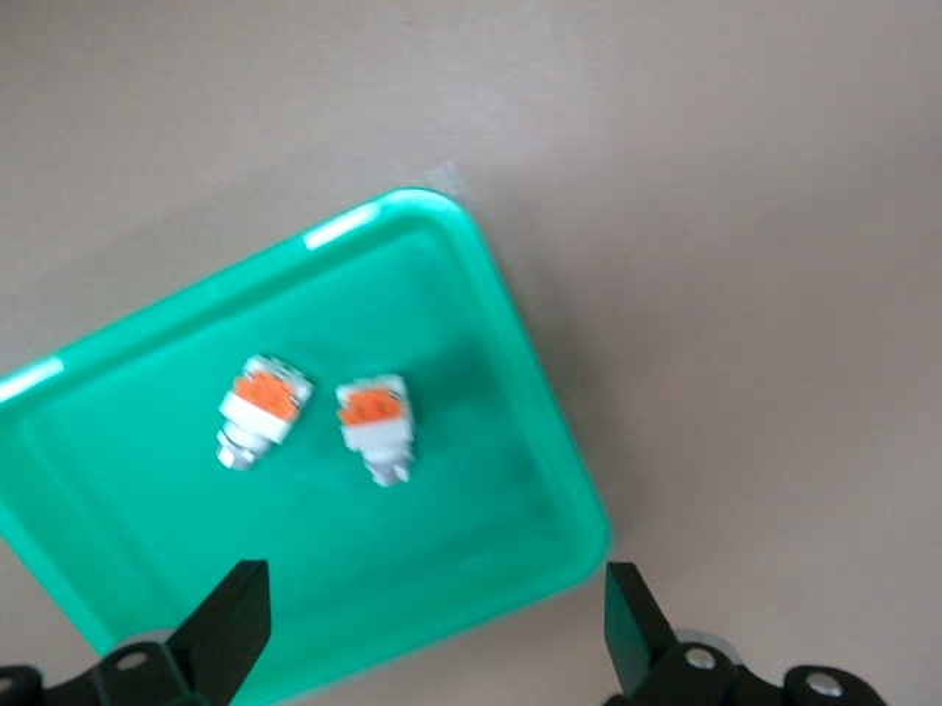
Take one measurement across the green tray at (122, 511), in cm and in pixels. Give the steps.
Actual size ≈ 32.9 cm
Opposite edges: (45, 585), (537, 363)
Size in the image = √((537 − 45)² + (585 − 363)²) = 540 px
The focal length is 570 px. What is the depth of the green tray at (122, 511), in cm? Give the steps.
Depth = focal length × actual size / size in the image = 570 × 32.9 / 540 = 34.7 cm
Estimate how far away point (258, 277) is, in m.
0.294
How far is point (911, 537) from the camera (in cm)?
38.9
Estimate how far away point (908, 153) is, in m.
0.319
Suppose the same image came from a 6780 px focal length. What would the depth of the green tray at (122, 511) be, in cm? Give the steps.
Depth = focal length × actual size / size in the image = 6780 × 32.9 / 540 = 413.1 cm
